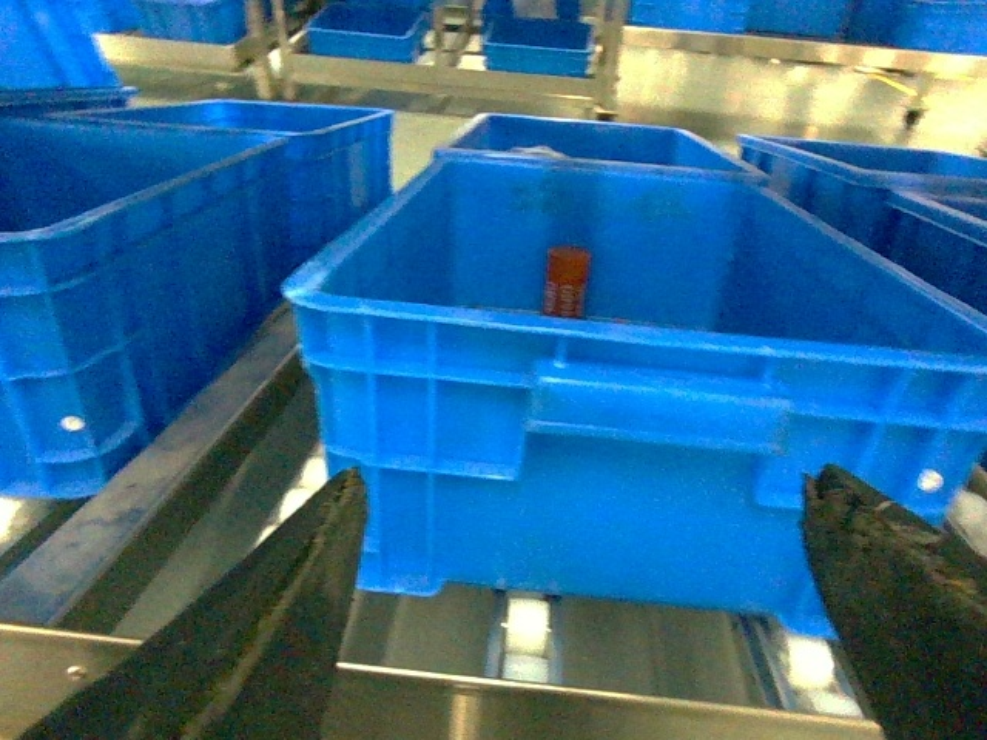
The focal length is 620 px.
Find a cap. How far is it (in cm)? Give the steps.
Position in the image: (566, 281)
Edge pixels: (547, 279), (586, 283)
Apparent span = √((586 − 547)² + (283 − 279)²) = 39 px
True span ≈ 4.1 cm
Distance = focal length × true span / apparent span = 620 × 4.1 / 39 = 65.2 cm
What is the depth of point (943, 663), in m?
0.071
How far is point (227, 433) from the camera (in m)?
0.427
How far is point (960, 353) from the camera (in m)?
0.292
